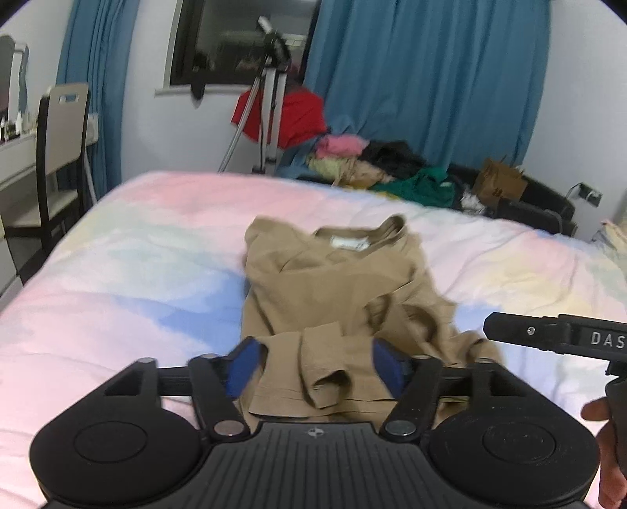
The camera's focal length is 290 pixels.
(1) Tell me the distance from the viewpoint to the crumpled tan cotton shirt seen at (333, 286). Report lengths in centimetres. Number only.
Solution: 27.2
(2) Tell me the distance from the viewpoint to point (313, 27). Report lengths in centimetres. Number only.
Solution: 121.8
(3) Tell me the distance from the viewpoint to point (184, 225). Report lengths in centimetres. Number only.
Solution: 40.0
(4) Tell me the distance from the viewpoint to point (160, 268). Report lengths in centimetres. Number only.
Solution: 31.4
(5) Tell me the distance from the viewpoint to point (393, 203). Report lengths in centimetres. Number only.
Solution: 63.0
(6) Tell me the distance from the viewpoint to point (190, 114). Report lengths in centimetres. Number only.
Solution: 135.2
